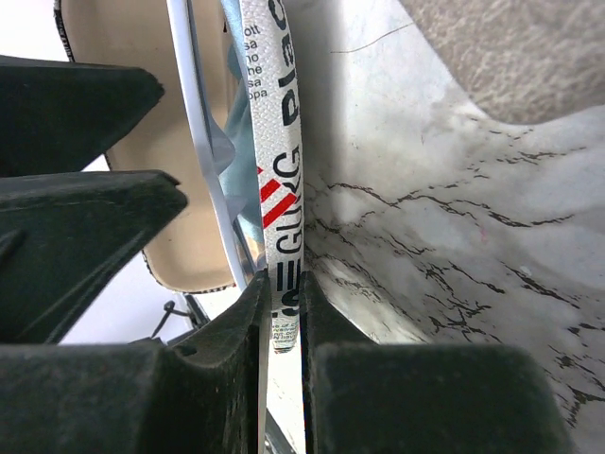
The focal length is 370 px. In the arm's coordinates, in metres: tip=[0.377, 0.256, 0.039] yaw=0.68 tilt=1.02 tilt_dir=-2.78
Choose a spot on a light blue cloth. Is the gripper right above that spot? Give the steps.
Light blue cloth: at (238, 180)
Going straight down, the gripper lands at: (338, 257)
Offset right in the image: about -0.032 m
Offset up in the image: about 0.032 m
Image right, in the arm's axes = (cos(yaw), sin(yaw)) = (cos(0.68), sin(0.68)) = (0.778, 0.629)
Image up, in the arm's axes = (-sin(yaw), cos(yaw)) = (-0.629, 0.778)
Move = offset right * image right + offset up * image up = -0.032 * (0.778, 0.629) + 0.032 * (-0.629, 0.778) = (-0.045, 0.005) m
Target = tip + move = (0.377, 0.256) + (-0.045, 0.005) = (0.332, 0.261) m
Length of the move = sqrt((-0.045)^2 + 0.005^2) = 0.045 m
Lined up (within 0.02 m)? 0.045 >= 0.02, so no
